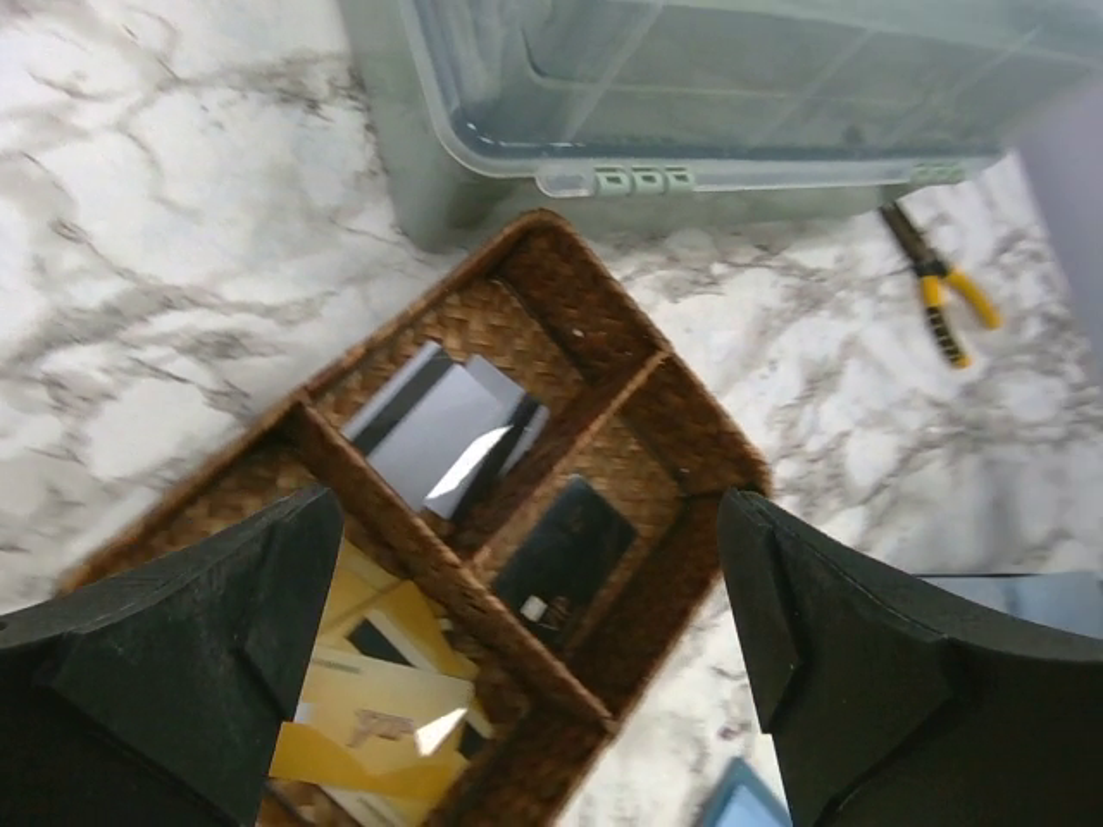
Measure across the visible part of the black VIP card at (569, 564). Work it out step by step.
Actual size ~ 5.0 cm
Edges: (529, 535), (599, 586)
Size in pixels = sqrt((599 - 529)**2 + (586 - 535)**2) = 87 px
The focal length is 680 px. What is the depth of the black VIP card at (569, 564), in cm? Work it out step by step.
Distance = focal length * actual size / size in pixels = 680 * 5.0 / 87 = 39.1 cm
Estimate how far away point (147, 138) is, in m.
0.322
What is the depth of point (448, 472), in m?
0.352
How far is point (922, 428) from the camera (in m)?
0.545
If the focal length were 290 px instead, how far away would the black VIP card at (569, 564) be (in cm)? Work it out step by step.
Distance = focal length * actual size / size in pixels = 290 * 5.0 / 87 = 16.7 cm
